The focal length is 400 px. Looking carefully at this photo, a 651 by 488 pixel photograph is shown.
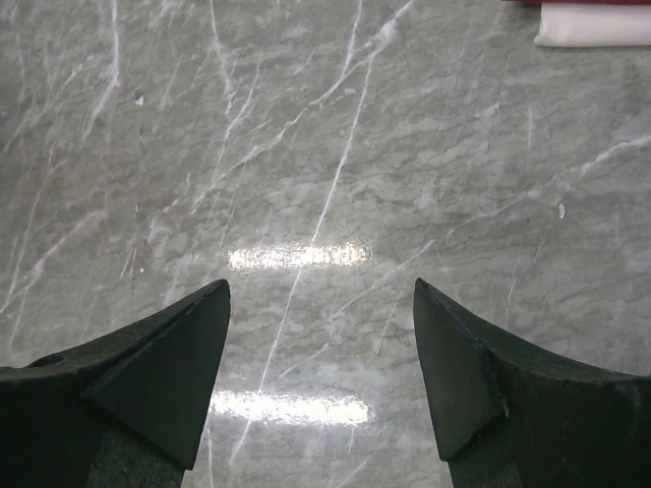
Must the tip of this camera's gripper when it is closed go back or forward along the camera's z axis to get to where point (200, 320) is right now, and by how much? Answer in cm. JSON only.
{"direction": "back", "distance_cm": 3.0}

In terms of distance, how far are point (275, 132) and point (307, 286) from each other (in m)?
0.128

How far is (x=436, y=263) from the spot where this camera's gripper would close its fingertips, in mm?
148

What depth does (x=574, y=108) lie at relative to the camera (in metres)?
0.264

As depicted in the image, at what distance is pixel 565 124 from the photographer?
10.41 inches

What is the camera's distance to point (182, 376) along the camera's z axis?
10.6 cm

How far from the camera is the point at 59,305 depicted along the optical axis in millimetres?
365

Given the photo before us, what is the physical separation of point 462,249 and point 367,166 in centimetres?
9.2

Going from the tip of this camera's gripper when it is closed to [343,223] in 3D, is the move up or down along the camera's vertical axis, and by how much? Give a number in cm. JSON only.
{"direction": "up", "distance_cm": 3.3}

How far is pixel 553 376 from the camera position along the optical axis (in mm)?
64

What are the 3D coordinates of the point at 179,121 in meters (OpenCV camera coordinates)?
(-0.137, -0.107, 0.354)

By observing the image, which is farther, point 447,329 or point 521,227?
point 521,227

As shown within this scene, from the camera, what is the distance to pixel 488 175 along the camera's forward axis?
274mm

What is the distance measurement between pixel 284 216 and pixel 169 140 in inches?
5.31

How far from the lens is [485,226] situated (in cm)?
27.0

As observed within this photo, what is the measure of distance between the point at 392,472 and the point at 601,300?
174mm

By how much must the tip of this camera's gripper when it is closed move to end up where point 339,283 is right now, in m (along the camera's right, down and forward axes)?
(0.010, 0.012, 0.144)

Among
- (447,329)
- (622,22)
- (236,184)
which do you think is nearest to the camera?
(447,329)

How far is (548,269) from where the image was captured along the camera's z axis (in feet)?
0.839

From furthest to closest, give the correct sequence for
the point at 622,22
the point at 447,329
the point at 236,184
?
the point at 236,184, the point at 622,22, the point at 447,329

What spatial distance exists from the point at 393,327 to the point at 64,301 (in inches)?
11.87

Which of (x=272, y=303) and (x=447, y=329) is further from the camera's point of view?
(x=272, y=303)

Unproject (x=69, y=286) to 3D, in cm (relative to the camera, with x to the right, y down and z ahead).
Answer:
(-24.3, 4.1, 36.5)

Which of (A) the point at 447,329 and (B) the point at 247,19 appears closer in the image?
(A) the point at 447,329

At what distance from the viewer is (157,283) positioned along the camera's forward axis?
338mm

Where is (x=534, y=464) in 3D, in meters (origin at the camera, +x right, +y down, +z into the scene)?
(0.032, 0.036, 0.064)

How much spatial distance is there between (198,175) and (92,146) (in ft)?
0.418
